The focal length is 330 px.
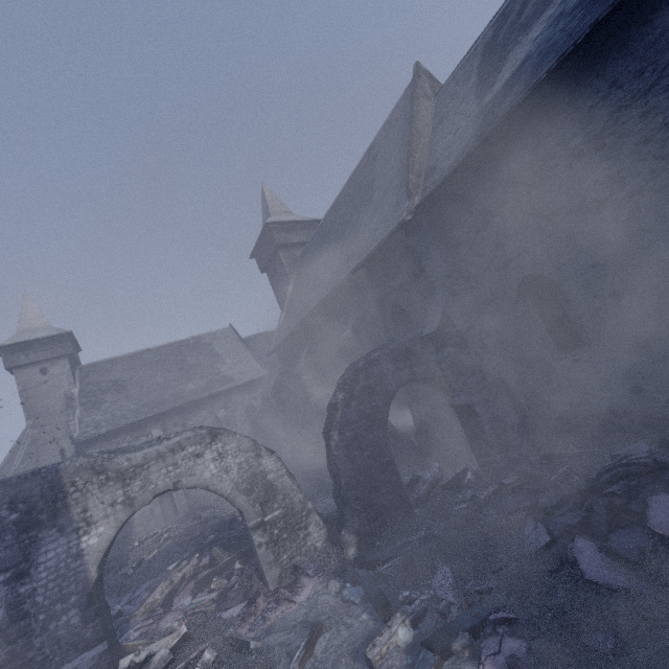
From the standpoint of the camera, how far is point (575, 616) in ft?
11.7

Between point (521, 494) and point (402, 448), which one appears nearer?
point (521, 494)

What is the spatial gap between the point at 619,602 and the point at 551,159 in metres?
7.32

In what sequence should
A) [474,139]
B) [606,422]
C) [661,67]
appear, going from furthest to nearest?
[474,139]
[606,422]
[661,67]

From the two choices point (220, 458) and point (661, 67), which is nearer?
point (661, 67)

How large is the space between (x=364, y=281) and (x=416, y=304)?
2.48m

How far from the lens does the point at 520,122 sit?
7.09 m

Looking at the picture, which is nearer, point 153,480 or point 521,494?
point 521,494

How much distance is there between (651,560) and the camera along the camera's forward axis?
3.75 m

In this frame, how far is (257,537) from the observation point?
7426 millimetres

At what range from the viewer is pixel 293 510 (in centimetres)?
787

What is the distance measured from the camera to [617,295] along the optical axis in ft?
21.4

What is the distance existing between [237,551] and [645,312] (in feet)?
37.9

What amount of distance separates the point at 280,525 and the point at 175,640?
2.60 m

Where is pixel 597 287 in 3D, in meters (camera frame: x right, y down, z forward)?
(5.30, -0.94, 6.75)

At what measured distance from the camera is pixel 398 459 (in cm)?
1144

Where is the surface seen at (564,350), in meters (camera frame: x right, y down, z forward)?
(5.33, 0.37, 7.73)

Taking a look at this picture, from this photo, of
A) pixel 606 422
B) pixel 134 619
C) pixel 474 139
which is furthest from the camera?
pixel 134 619

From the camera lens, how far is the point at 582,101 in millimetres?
6184

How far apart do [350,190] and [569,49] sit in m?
11.3

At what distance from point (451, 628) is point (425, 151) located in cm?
1172

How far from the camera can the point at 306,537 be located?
7809mm

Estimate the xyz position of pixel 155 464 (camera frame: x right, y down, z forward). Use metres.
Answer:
(-3.87, 2.81, 7.22)
